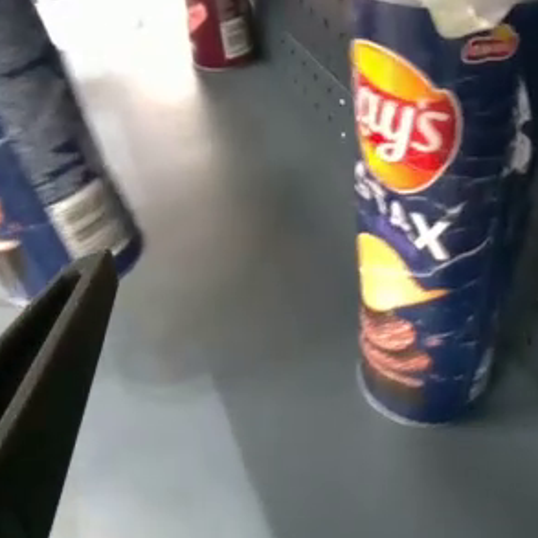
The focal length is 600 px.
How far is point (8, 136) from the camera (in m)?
0.216
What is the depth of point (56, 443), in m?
0.093
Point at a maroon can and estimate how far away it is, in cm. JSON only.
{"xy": [219, 8], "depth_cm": 52.4}
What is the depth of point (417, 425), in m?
0.296
